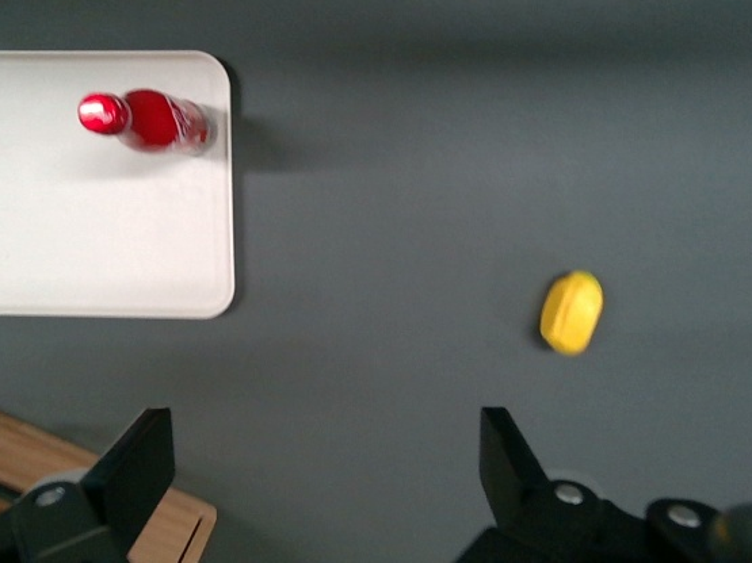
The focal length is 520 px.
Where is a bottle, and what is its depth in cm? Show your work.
Position in the image: (149, 119)
Endpoints: (144, 150), (145, 90)
Apparent span = sqrt((145 - 144)**2 + (150 - 90)**2) = 60 px
Real span ~ 4.6 cm
Distance from the camera = focal length * real span / apparent span = 520 * 4.6 / 60 = 39.9 cm
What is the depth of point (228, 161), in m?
0.527
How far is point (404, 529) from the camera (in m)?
0.584
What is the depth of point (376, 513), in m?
0.581
